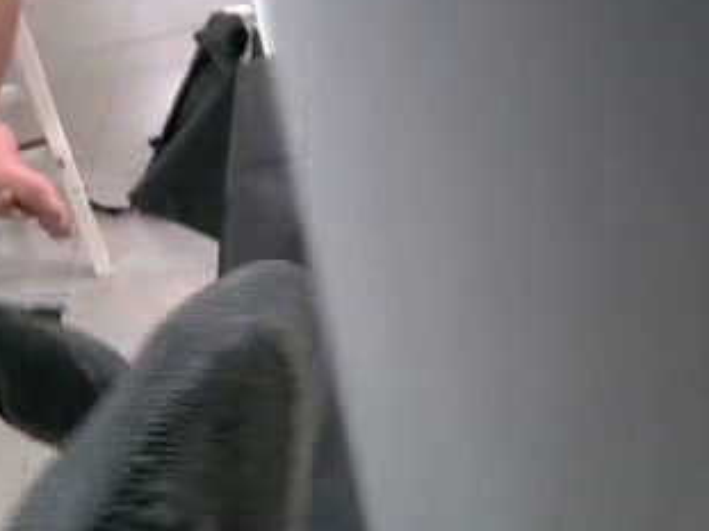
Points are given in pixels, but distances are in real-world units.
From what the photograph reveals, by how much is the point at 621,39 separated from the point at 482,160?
0.034 ft

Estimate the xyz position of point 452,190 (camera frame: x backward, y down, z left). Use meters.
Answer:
(-0.052, -0.004, -0.006)

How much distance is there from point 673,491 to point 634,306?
0.046 ft

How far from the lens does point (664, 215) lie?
4.5cm

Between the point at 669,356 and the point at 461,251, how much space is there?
0.042ft

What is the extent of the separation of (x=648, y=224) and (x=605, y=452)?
1.6 cm

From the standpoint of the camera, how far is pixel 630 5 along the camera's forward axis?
4.1cm

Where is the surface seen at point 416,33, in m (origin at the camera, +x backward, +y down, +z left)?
(-0.049, -0.012, -0.003)

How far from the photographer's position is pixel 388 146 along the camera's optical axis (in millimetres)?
54

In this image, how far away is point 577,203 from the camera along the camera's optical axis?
47 millimetres

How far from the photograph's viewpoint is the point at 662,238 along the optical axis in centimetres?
4.6

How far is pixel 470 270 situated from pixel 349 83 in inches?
0.52

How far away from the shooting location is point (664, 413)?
51 millimetres

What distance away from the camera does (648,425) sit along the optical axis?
0.171ft

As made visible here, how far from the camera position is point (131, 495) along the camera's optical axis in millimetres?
65

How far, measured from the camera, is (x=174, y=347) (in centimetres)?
8.2

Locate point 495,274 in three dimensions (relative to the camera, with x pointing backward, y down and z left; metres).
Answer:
(-0.052, 0.001, -0.008)
